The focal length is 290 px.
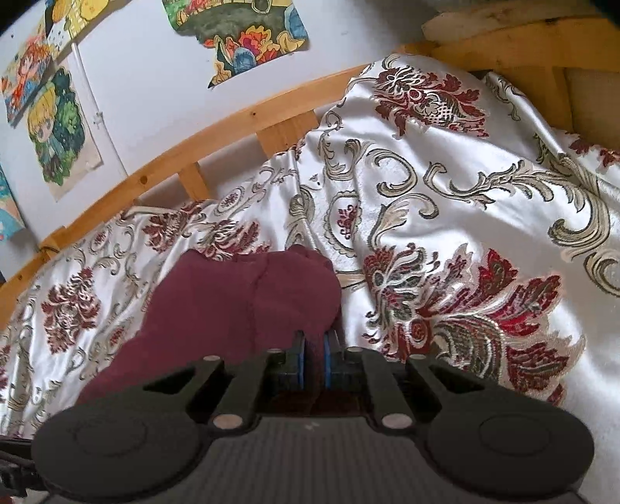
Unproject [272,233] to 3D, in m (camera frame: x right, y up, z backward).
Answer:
(-0.047, 0.042, -0.326)

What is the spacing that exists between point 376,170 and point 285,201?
119 mm

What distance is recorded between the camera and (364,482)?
0.039 metres

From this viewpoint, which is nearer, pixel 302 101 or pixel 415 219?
pixel 415 219

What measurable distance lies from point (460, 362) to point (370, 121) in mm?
287

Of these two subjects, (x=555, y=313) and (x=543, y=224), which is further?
(x=543, y=224)

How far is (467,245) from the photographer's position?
157 millimetres

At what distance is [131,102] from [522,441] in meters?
0.790

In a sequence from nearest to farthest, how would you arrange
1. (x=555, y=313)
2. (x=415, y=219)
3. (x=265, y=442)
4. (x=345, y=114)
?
(x=265, y=442) < (x=555, y=313) < (x=415, y=219) < (x=345, y=114)

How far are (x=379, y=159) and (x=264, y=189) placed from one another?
8.31 inches

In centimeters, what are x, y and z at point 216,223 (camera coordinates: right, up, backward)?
(-15.6, 7.5, -44.0)

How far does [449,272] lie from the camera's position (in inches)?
5.98

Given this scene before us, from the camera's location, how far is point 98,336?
1.214 feet

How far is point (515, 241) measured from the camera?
0.150m

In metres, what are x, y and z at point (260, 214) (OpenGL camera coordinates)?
(-0.067, 0.069, -0.354)

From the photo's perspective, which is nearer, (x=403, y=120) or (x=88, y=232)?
(x=403, y=120)

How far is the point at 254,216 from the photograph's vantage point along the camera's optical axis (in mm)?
363

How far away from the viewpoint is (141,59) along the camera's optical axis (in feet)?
1.448

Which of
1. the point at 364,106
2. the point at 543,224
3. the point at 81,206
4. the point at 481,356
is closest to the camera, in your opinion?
the point at 481,356

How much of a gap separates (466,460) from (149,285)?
48.1 cm

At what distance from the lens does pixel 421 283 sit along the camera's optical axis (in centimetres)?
16.8

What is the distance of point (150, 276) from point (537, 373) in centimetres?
51.2

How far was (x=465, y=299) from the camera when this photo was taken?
0.129 m
